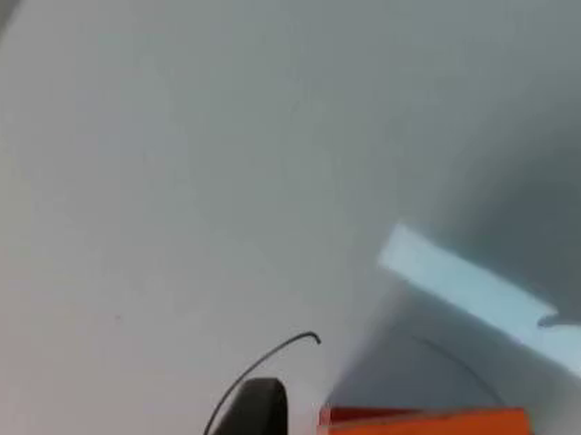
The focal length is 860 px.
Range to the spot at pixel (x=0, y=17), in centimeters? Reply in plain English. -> Relative to the camera, the spot at pixel (x=0, y=17) sits at a depth of 33.6 cm.
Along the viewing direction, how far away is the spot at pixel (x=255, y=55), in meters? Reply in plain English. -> The camera is separated from the spot at pixel (x=255, y=55) by 0.332 m.
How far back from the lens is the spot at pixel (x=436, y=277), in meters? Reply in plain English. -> In this image, the depth of the spot at pixel (x=436, y=277) is roughly 0.318 m.
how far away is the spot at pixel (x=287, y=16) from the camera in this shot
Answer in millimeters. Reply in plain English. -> The spot at pixel (x=287, y=16) appears at a camera distance of 335 mm.
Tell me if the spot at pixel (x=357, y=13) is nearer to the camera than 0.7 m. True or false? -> True.
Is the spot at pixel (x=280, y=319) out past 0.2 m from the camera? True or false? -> True.
